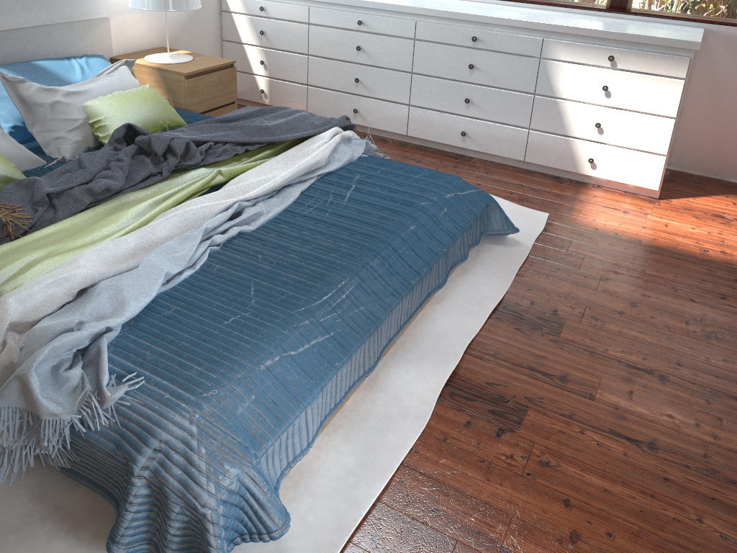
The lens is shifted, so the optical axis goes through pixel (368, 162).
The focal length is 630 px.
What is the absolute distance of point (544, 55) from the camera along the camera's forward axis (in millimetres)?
3525

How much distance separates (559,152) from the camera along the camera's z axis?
3.65 meters

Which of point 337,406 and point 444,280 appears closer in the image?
point 337,406

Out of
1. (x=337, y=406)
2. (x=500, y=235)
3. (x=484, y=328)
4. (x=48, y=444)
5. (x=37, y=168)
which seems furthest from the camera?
(x=500, y=235)

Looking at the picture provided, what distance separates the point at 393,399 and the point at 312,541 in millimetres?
514

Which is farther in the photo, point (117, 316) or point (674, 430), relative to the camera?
point (674, 430)

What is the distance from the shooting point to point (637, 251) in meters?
2.91

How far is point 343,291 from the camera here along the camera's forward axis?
6.43ft

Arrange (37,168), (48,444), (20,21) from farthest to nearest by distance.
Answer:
(20,21), (37,168), (48,444)

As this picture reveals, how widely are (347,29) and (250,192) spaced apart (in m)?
2.02

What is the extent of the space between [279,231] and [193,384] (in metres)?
0.80

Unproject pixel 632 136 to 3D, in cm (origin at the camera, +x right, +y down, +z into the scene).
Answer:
(144, -14, 343)

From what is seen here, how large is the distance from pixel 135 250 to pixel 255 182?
24.5 inches

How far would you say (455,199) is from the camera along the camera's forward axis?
2699mm

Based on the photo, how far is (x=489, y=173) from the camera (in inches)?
146

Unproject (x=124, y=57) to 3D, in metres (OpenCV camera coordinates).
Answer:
(-1.45, -0.62, 3.73)

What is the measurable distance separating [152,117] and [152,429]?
188cm

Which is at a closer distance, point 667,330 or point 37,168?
point 667,330

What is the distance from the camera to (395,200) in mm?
2569

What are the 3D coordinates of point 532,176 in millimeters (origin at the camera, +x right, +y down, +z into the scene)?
(973, 80, 3714)

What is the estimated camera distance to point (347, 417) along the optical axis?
6.07 ft

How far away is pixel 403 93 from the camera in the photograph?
4.02 m

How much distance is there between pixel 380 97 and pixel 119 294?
2.64 metres
